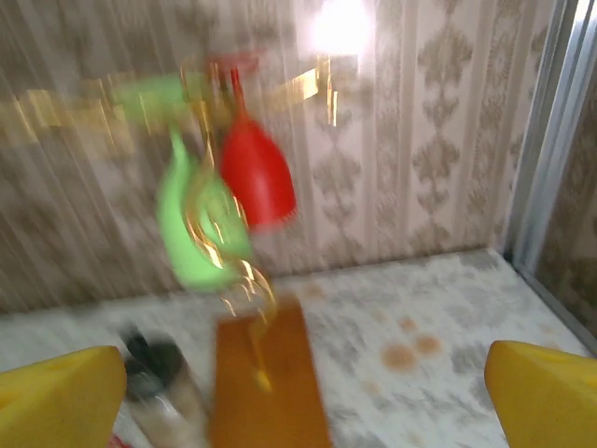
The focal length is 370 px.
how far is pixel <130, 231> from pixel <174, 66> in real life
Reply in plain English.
Just about 24.3 centimetres.
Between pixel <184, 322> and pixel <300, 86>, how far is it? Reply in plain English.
I'd say 35.8 centimetres.
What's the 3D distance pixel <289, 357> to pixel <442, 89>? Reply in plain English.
Looks like 38.4 centimetres.
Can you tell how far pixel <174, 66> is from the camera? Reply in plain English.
The camera is 42.1 centimetres from pixel <174, 66>.
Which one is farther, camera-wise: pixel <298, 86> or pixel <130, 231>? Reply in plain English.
I'd go with pixel <130, 231>.
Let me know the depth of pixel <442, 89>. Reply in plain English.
That's 46.2 centimetres.
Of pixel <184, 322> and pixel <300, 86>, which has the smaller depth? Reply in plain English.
Pixel <300, 86> is nearer.
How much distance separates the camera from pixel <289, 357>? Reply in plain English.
Maybe 43.0 centimetres.
